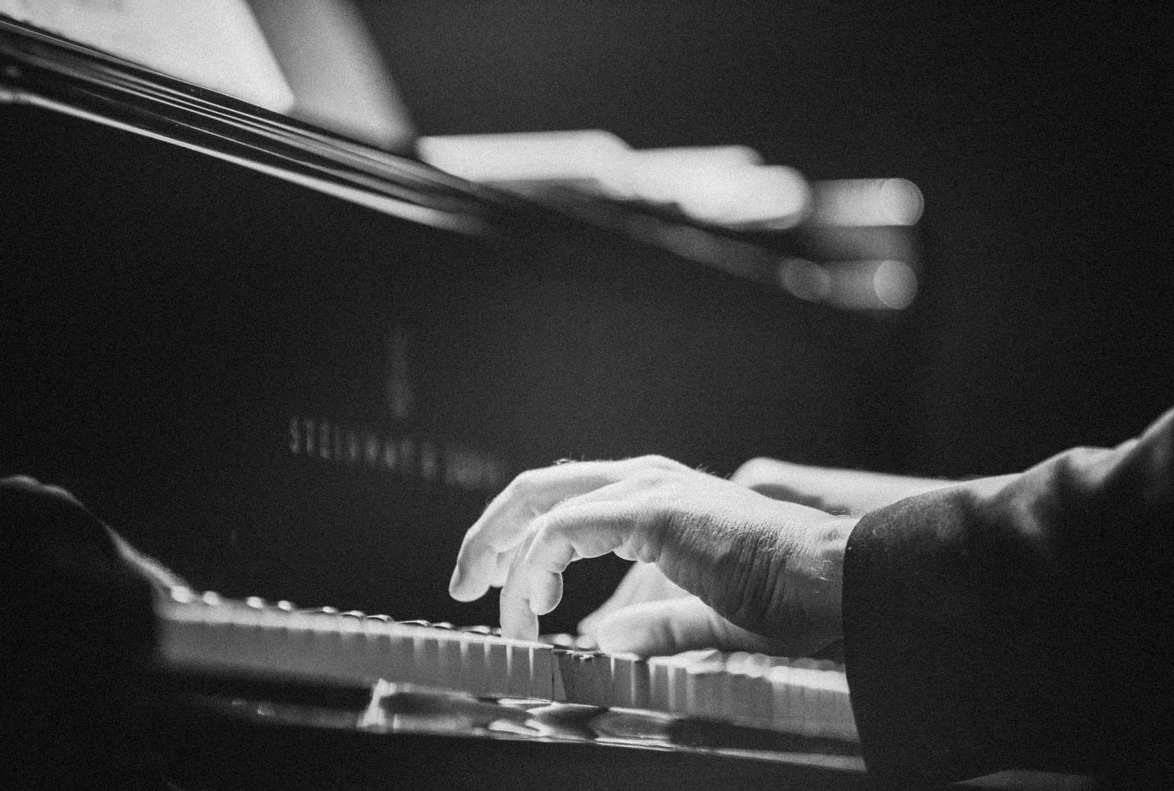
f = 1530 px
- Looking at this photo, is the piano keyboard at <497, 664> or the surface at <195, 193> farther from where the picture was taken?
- the surface at <195, 193>
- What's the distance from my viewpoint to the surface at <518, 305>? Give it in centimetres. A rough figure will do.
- ~104 centimetres
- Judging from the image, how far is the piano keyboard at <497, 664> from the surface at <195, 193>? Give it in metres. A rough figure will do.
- ~0.32 metres
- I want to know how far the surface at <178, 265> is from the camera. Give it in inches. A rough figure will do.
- ~33 inches
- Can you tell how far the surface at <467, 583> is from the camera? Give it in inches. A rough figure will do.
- ~32 inches
